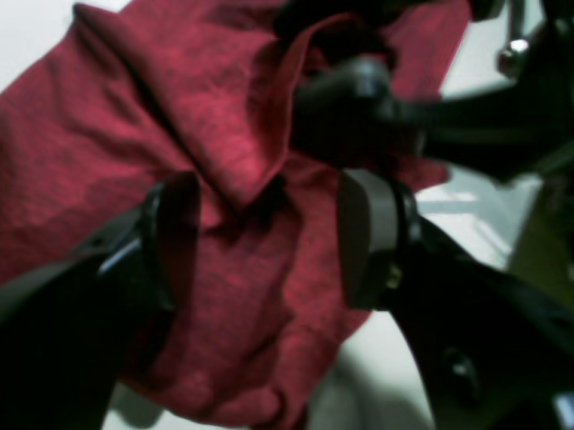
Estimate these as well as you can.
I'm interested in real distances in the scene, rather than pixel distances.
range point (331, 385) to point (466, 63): 12.8 inches
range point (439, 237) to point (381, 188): 0.7 inches
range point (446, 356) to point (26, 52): 6.7 inches
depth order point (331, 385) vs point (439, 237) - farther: point (331, 385)
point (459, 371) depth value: 2.7 inches
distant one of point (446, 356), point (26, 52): point (26, 52)
